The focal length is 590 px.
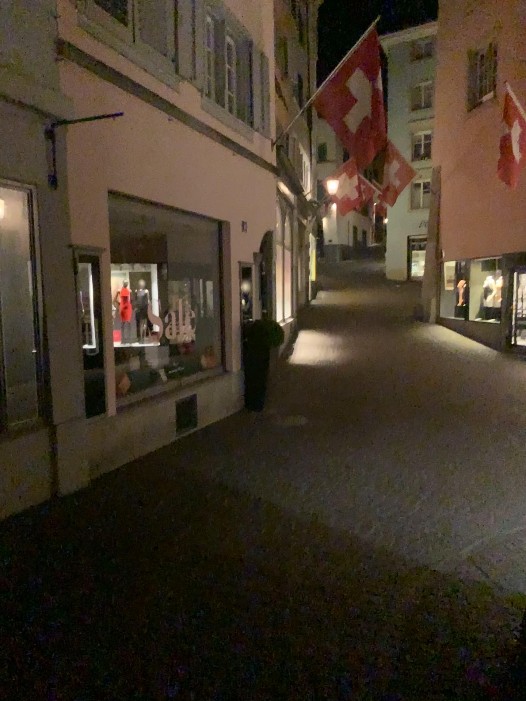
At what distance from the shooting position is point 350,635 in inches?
117

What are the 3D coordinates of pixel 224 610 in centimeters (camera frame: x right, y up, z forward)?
(-20, -144, 314)

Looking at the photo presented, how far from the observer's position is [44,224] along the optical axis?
460cm

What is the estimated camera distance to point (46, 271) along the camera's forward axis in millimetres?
4648

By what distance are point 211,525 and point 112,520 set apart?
712 mm

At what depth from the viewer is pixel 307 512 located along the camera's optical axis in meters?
4.70

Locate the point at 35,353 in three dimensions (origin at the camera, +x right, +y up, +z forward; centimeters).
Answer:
(-176, -8, 457)

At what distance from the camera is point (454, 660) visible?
2.77 meters

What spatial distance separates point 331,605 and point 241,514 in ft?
4.56

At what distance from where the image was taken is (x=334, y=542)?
4195 mm

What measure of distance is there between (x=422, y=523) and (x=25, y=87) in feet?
14.7

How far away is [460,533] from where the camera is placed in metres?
4.48

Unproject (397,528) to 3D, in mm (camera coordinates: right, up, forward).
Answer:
(1046, -1436, 4527)

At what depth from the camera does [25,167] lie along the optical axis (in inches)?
173

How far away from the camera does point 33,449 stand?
4492mm
